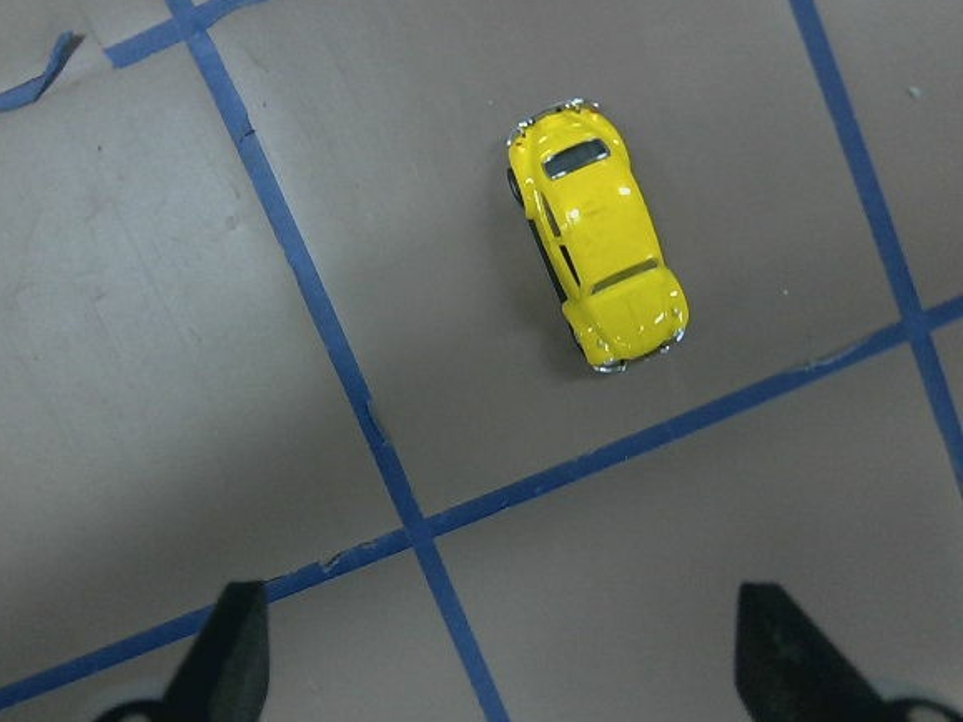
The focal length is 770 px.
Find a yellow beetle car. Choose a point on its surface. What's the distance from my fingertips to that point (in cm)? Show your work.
Where the fingertips would meet: at (494, 601), depth: about 16.0 cm
Yellow beetle car: at (572, 182), depth: about 30.1 cm
Forward = object depth - fingertip depth = 30.1 - 16.0 = 14.1 cm
Right of the fingertips: about 4.1 cm
Down from the fingertips: about -11.3 cm
Distance = sqrt(forward^2 + right^2 + down^2) = sqrt(14.1^2 + 4.1^2 + (-11.3)^2) = 18.5 cm
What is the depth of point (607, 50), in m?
0.32
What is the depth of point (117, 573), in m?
0.35
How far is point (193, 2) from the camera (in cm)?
31.7
